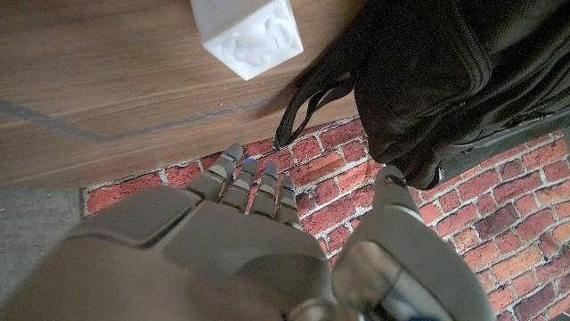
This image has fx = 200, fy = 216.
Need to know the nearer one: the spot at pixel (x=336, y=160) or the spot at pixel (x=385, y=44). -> Should be the spot at pixel (x=385, y=44).
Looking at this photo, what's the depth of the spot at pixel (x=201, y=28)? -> 4in, roughly.
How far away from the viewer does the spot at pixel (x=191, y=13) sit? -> 6in or so.
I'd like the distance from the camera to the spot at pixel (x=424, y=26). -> Close to 6in.
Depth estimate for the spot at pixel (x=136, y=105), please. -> The spot at pixel (x=136, y=105) sits about 10in away.
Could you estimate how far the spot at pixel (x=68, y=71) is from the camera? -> 7in.
